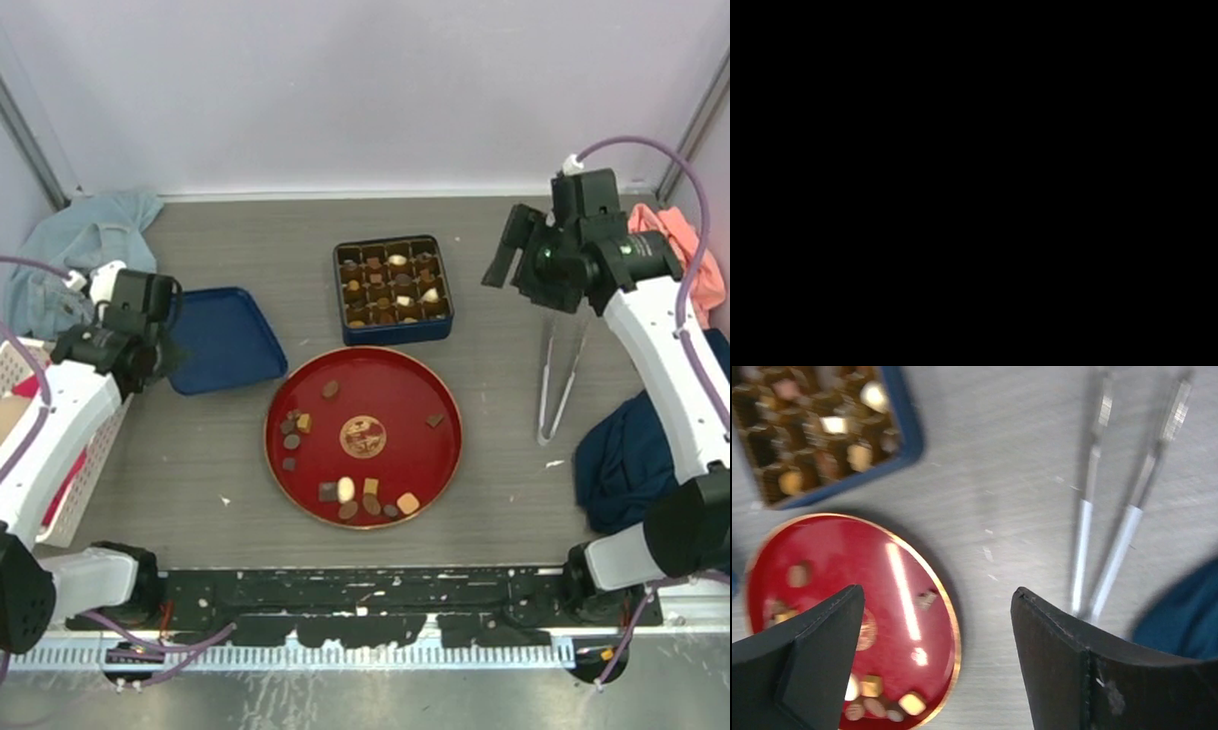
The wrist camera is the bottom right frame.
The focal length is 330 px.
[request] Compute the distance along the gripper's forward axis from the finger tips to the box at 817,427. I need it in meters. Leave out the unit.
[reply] 0.232
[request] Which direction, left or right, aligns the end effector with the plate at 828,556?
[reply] left
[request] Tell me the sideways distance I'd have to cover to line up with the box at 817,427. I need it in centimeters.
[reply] left: 12.4
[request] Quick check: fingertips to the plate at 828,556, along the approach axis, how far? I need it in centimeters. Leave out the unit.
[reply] 18.0
